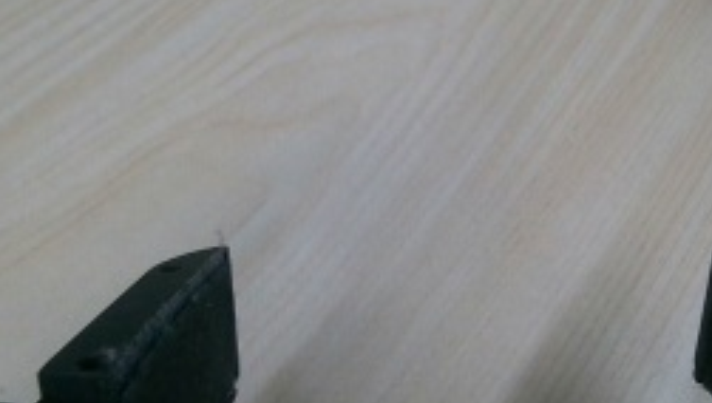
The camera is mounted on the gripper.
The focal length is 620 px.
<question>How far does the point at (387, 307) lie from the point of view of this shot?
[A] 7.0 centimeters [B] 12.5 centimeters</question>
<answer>B</answer>
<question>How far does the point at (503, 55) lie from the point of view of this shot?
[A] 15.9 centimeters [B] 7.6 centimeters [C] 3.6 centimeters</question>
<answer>A</answer>
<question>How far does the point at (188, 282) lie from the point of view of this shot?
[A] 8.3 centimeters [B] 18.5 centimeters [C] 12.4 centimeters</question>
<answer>A</answer>
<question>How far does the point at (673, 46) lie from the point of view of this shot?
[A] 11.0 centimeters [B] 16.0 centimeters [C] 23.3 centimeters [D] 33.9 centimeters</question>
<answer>B</answer>
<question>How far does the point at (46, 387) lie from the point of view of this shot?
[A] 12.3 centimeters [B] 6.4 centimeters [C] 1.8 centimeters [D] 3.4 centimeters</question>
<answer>B</answer>
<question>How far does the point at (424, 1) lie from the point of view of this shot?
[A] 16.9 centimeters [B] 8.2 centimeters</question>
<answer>A</answer>
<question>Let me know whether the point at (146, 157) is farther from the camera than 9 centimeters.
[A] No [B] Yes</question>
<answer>B</answer>
